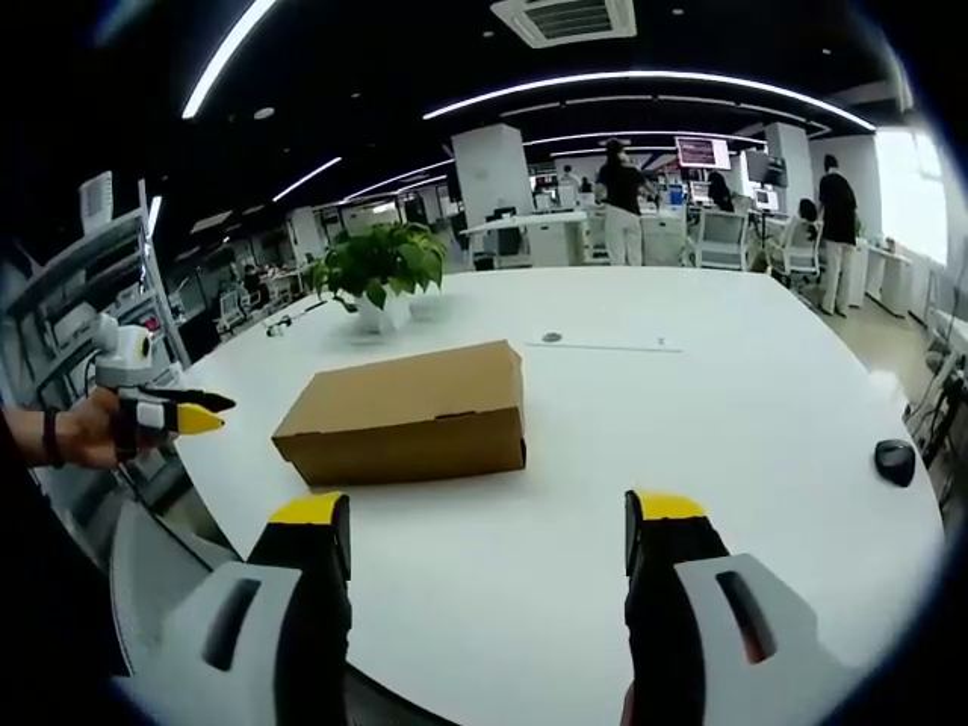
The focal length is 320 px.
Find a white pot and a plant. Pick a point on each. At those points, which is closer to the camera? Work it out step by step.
White pot: pixel (374, 321), depth ≈ 81.7 cm
Plant: pixel (398, 256), depth ≈ 73.0 cm
Depths: 73.0 < 81.7
Closer to the camera: plant
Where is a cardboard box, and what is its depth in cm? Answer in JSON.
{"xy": [434, 415], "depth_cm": 30.5}
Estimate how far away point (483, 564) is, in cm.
24.4
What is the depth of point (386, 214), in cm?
560.7
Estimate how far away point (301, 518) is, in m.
0.075
